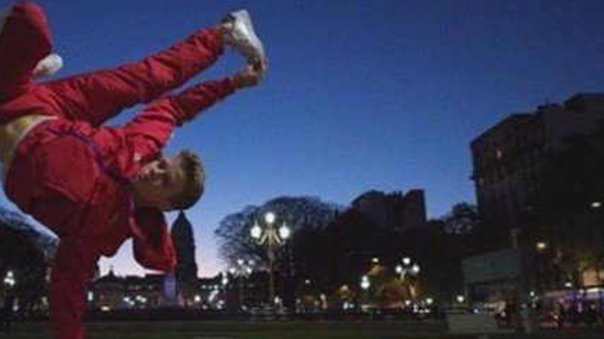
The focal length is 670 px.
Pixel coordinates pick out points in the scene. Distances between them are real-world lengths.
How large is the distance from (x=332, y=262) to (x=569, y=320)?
29.9 m

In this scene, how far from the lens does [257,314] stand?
1859 inches

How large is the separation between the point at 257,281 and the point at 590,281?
1340 inches

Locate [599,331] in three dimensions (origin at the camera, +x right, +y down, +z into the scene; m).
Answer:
(11.95, 6.71, 29.31)

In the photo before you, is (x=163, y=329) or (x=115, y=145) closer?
(x=115, y=145)

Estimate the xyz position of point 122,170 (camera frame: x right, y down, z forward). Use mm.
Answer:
(-803, 4, 2930)

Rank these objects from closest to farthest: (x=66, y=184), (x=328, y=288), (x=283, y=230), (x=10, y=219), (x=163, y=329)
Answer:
(x=66, y=184), (x=283, y=230), (x=163, y=329), (x=10, y=219), (x=328, y=288)

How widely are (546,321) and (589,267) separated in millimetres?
4375

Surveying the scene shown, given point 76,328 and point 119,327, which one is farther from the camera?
point 119,327

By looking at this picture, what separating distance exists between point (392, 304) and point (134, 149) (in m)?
79.7

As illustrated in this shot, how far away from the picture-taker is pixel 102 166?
291 cm

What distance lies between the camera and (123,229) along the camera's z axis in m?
3.00

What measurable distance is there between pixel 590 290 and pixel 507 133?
2172cm

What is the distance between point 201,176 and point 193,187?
7 centimetres

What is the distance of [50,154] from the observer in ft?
9.15

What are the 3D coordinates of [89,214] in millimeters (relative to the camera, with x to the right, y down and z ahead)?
(-941, 194, 2884)

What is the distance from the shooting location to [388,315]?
5334cm

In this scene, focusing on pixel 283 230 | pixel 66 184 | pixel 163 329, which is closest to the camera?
pixel 66 184

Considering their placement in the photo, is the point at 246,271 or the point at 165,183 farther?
the point at 246,271

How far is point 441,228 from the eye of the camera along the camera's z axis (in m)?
76.4

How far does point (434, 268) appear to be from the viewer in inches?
2663

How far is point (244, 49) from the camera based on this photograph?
3.25 metres

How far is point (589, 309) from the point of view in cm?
3336
